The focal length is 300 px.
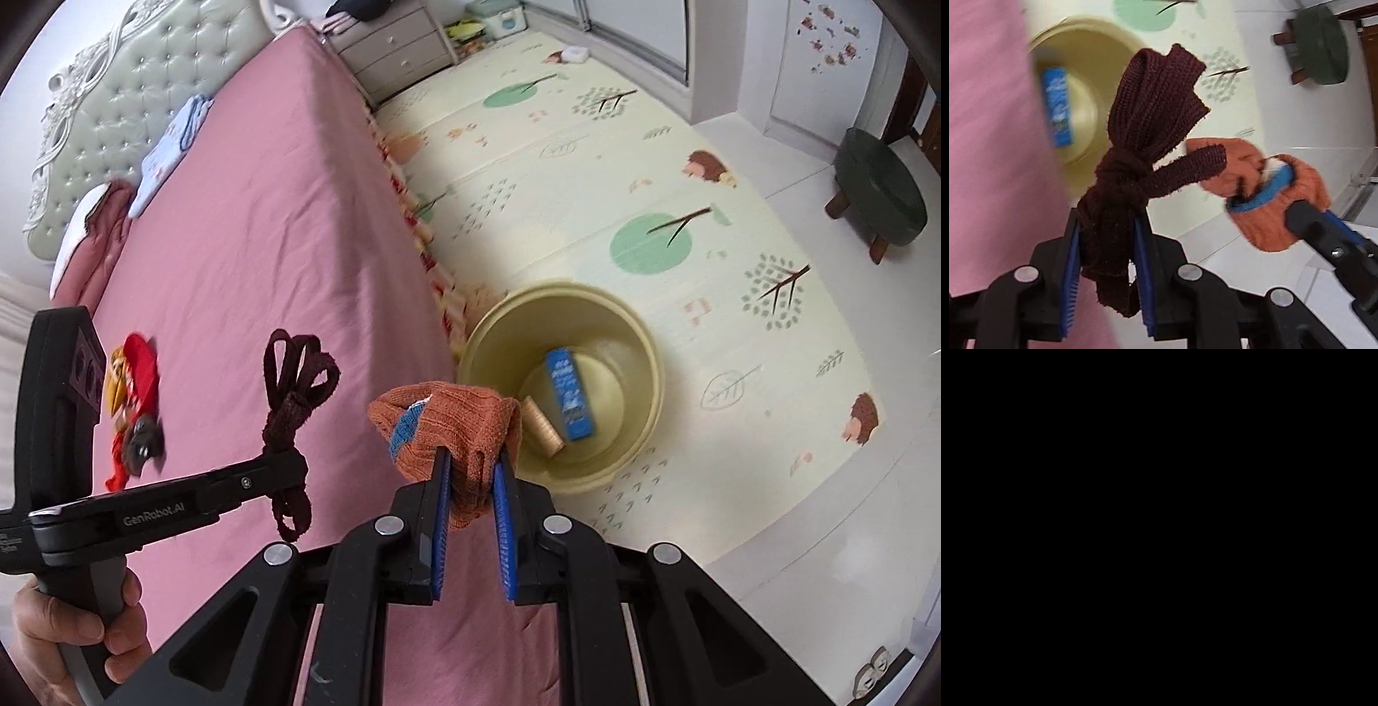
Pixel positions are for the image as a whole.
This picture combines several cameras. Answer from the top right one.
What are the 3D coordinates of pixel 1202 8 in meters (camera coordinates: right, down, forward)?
(0.148, -0.538, 0.891)

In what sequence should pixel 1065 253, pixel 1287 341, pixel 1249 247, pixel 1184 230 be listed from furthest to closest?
pixel 1249 247
pixel 1184 230
pixel 1065 253
pixel 1287 341

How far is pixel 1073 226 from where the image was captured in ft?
0.334

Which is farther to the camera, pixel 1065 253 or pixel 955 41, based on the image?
pixel 955 41

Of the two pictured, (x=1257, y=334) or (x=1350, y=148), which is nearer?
(x=1257, y=334)

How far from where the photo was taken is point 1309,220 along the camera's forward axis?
14.8 centimetres

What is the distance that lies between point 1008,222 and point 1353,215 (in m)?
1.733

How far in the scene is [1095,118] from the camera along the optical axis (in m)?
0.711

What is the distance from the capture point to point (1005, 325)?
0.060 meters

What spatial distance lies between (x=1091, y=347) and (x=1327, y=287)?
145.2cm

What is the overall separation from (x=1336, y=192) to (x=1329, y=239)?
1.723 m

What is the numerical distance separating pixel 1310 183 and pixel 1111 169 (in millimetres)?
117

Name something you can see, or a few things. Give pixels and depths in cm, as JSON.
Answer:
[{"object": "yellow bin", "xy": [1087, 44], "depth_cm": 51.0}, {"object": "knotted maroon knit strip", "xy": [1147, 137], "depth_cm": 10.9}]

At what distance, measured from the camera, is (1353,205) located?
1506 mm

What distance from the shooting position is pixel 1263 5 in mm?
1086

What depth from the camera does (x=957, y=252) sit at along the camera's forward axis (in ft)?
0.500

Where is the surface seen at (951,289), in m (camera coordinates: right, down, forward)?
(-0.131, 0.080, 0.150)

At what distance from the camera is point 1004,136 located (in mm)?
172
